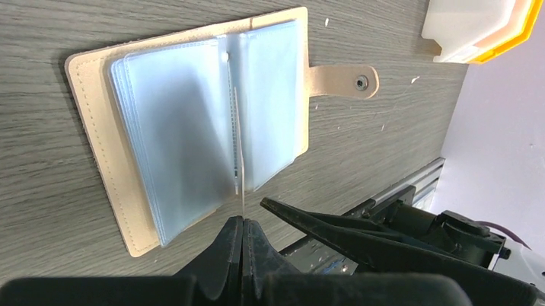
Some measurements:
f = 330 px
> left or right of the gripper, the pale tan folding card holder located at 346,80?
right
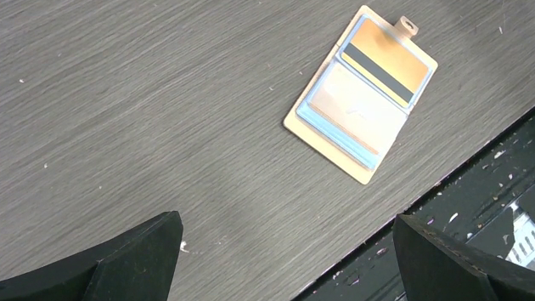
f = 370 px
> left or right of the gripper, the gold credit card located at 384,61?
right
